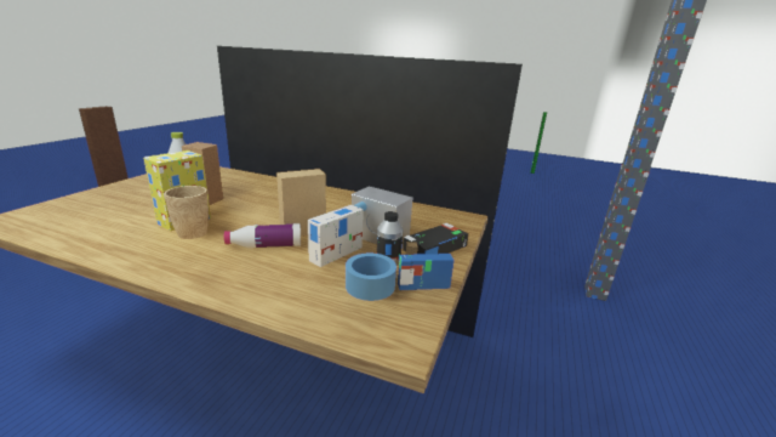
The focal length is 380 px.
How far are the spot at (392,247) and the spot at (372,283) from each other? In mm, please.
134
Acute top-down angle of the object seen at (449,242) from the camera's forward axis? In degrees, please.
49
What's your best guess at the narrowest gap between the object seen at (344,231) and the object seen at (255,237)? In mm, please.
56
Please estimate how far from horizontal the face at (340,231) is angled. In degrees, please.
90
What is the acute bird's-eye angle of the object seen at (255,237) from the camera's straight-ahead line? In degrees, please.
76
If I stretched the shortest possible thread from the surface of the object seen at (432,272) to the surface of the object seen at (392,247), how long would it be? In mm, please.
67
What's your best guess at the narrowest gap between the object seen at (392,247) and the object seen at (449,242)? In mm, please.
33
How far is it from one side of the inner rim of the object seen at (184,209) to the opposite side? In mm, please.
81
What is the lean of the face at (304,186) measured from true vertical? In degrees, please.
0
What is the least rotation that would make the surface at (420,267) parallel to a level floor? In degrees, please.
89
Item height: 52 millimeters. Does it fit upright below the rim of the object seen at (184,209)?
yes
